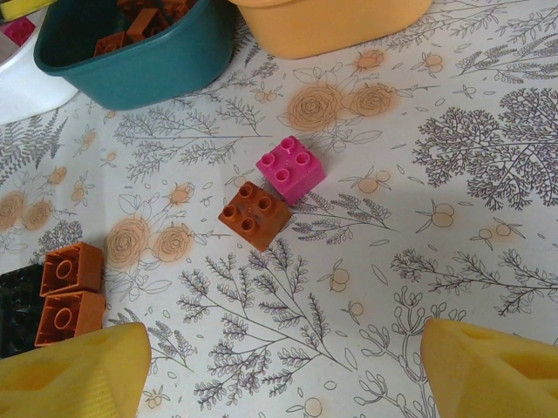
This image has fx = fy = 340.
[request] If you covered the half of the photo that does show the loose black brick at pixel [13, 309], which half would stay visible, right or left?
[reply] right
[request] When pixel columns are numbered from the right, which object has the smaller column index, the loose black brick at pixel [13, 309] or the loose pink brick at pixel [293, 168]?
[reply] the loose pink brick
